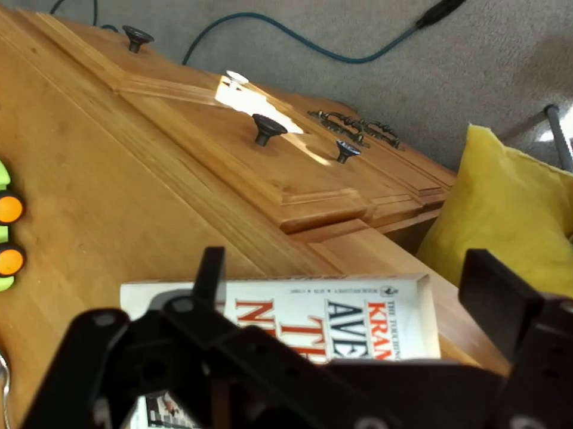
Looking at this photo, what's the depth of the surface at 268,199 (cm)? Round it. approximately 28 centimetres
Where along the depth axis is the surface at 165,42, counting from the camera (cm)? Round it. approximately 134 centimetres
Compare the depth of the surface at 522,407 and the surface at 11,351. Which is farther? the surface at 11,351
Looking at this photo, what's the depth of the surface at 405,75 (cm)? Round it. approximately 93 centimetres
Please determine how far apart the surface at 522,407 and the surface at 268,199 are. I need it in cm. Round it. approximately 21 centimetres
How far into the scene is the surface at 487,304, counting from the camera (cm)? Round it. approximately 15 centimetres
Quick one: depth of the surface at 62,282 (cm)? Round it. approximately 33 centimetres
